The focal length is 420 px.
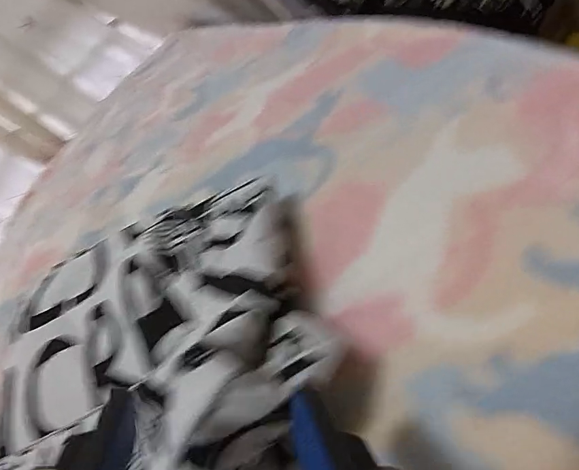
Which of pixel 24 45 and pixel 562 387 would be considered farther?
pixel 24 45

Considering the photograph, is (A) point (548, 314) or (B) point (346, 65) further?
(B) point (346, 65)

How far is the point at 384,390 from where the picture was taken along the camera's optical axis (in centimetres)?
16.7

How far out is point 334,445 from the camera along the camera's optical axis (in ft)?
0.289

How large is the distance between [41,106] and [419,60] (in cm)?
127.9

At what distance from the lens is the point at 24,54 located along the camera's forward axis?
41.33 inches

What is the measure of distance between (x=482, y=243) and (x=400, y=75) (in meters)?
0.173

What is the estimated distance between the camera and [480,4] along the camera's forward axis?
0.528 metres

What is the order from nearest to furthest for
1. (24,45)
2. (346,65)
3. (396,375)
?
(396,375) < (346,65) < (24,45)

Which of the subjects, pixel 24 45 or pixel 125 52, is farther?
pixel 125 52

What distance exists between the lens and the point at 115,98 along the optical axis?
103.3 centimetres

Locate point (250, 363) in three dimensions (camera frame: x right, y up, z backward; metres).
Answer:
(-0.015, -0.053, -0.167)

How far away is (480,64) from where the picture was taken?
254 mm

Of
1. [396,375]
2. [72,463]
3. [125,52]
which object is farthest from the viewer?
[125,52]

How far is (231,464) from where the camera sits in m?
0.139

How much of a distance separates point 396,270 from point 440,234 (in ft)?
0.095

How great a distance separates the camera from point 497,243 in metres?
0.176

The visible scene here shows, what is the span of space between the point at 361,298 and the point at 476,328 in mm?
65

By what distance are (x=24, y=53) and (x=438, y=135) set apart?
52.07 inches

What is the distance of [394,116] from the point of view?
0.278 metres

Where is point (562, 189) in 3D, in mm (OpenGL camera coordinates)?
(130, 26, -167)

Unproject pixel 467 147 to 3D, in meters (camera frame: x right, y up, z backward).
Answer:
(0.103, 0.052, -0.221)

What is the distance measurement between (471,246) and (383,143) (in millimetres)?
109
